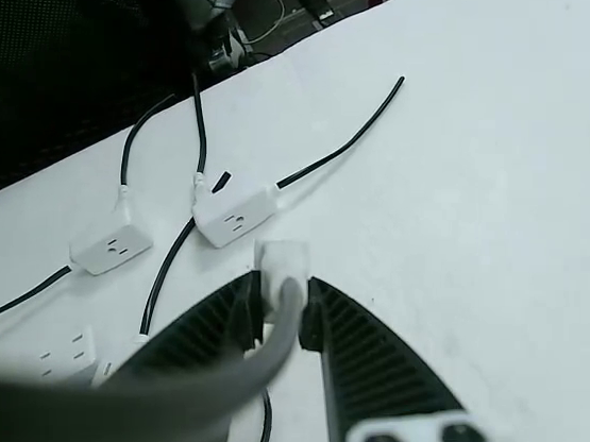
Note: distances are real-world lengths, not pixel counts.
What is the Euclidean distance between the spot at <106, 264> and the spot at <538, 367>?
approx. 26 cm

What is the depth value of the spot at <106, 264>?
approx. 33 cm

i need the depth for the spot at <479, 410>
approx. 22 cm

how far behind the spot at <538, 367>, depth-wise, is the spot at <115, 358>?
approx. 7 cm

